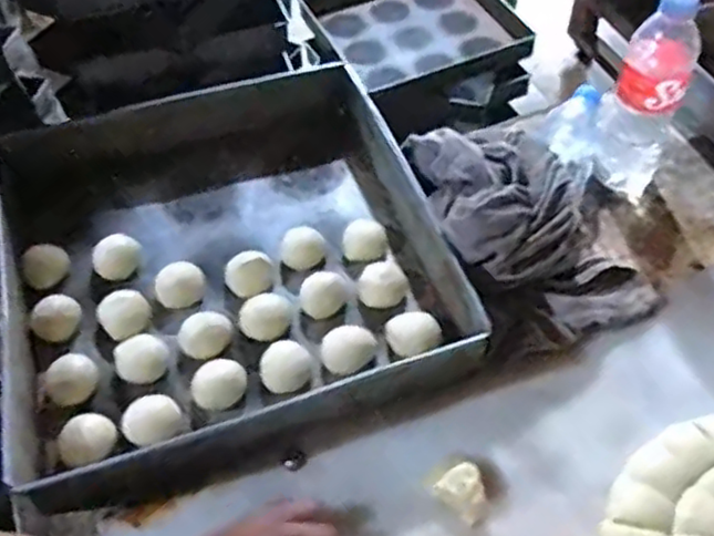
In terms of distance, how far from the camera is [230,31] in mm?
1435

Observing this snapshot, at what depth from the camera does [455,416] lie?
655mm

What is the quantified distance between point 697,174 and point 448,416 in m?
0.440

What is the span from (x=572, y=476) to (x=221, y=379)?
0.323 meters

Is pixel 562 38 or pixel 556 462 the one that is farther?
pixel 562 38

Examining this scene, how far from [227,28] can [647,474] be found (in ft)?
3.848

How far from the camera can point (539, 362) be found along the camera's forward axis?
68.5 cm

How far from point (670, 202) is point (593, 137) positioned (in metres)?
0.113

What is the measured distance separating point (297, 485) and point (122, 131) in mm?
461

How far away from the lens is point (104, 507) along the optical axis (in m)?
0.617

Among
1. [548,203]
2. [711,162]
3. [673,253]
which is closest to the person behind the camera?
[548,203]

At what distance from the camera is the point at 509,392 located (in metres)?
0.669

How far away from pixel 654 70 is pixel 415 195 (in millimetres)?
266

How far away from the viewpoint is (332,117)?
0.903 metres

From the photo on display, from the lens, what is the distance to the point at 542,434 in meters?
0.651

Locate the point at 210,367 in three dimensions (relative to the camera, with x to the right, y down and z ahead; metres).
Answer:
(-0.136, 0.092, 0.674)

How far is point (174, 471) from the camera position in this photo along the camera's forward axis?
2.103ft

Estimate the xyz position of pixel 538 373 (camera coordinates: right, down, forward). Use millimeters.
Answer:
(169, 99, 680)

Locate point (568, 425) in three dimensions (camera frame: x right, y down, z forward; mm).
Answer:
(190, 142, 656)

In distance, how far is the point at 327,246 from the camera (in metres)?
0.778

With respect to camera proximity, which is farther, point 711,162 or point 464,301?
point 711,162

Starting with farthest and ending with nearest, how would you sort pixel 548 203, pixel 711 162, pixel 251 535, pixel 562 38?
pixel 562 38 → pixel 711 162 → pixel 548 203 → pixel 251 535

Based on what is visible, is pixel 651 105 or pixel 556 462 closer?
pixel 556 462
